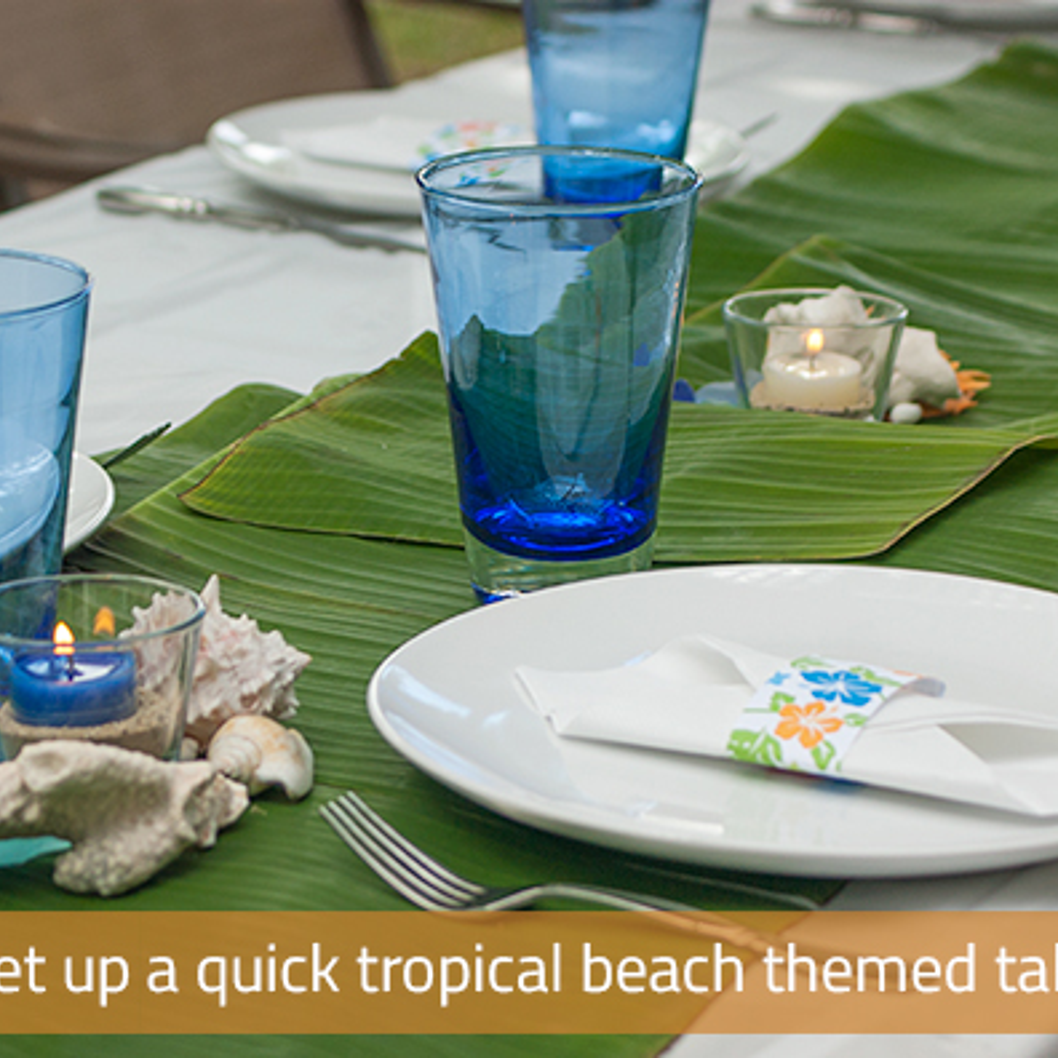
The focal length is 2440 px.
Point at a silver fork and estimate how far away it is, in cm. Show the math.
Position in the image: (492, 899)
Opposite edges: (321, 813), (770, 947)
Apparent size = sqrt((770 - 321)^2 + (947 - 813)^2) = 469 px
Actual size ≈ 13.5 cm
Distance = focal length * actual size / apparent size = 2440 * 13.5 / 469 = 70.2 cm
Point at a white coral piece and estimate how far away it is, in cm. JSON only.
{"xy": [1, 802], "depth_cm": 67.4}
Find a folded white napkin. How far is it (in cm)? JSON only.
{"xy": [842, 728], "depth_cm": 71.6}
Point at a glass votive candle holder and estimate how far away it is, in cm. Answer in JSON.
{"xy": [84, 661], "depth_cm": 70.5}
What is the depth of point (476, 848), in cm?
72.2
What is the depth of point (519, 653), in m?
0.79
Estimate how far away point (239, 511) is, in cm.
97.8
